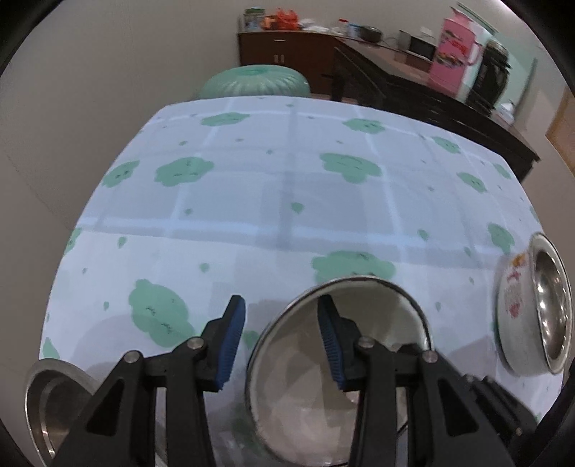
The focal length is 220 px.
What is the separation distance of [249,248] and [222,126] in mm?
195

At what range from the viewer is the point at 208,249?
0.560 ft

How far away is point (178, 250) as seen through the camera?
170 mm

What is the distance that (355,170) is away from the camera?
21.8 centimetres

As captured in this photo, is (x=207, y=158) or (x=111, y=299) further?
(x=207, y=158)

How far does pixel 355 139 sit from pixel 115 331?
0.335 meters

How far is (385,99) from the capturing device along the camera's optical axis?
47.0cm

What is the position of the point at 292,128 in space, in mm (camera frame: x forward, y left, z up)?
(257, -15, 153)

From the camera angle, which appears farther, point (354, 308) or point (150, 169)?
point (150, 169)

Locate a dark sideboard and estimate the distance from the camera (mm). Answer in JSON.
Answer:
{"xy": [413, 86], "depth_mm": 406}

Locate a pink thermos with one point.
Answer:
(456, 61)

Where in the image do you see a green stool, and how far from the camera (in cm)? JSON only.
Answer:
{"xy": [255, 83], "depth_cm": 72.5}

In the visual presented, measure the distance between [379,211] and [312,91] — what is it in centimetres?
241.8

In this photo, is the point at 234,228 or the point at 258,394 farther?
the point at 234,228

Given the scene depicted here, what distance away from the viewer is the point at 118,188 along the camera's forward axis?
0.210 m

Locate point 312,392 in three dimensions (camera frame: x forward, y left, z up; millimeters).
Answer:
(113, -19, -90)

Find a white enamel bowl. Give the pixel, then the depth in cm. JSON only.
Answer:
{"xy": [309, 392], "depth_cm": 11.3}

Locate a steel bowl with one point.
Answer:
[550, 305]

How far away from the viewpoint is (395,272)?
162 millimetres

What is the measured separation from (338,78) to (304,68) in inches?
40.69

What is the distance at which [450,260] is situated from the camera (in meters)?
0.167

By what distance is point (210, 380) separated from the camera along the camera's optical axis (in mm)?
66
